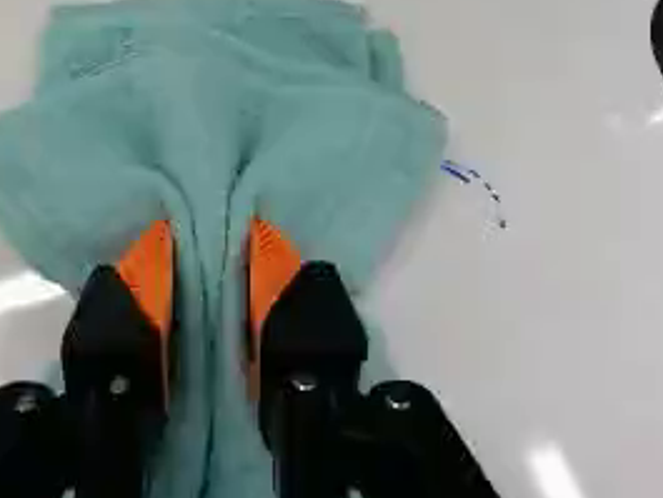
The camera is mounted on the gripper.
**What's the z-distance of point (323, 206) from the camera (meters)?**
0.21 m

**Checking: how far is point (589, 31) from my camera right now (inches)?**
11 in

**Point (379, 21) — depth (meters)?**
0.25 m

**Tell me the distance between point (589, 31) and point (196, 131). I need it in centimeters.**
18 cm

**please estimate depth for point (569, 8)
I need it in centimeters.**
27 cm

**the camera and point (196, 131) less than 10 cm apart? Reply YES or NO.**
NO

